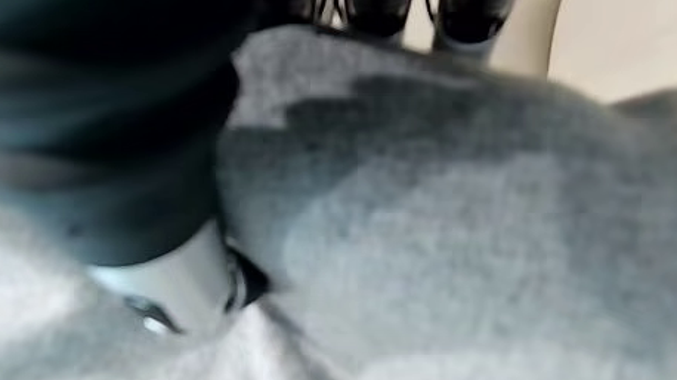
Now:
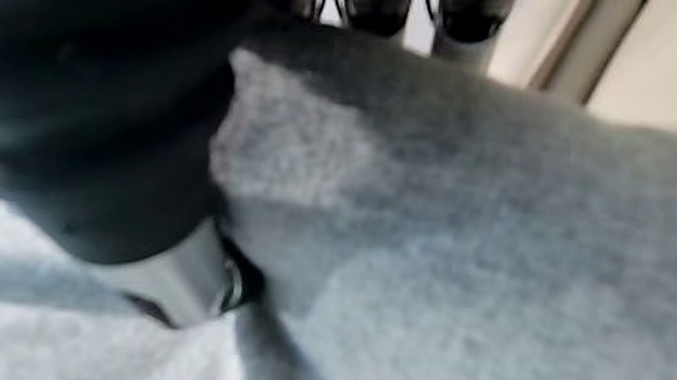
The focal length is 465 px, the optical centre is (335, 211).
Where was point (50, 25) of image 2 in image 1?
on the gripper
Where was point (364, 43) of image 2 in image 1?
on the gripper
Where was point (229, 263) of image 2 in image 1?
on the gripper
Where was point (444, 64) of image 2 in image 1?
on the gripper
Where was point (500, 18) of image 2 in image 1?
on the gripper
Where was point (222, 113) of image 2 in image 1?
on the gripper
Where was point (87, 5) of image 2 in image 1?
on the gripper
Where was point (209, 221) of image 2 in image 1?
on the gripper
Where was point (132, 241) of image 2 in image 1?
on the gripper
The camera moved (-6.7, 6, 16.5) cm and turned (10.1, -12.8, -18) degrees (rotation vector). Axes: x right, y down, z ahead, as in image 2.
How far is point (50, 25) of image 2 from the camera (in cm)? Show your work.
In image 1: it moves with the camera, so can't triangulate
Estimated depth ~ 4.5 cm
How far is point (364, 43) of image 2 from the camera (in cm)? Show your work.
In image 1: it moves with the camera, so can't triangulate
Estimated depth ~ 9.2 cm
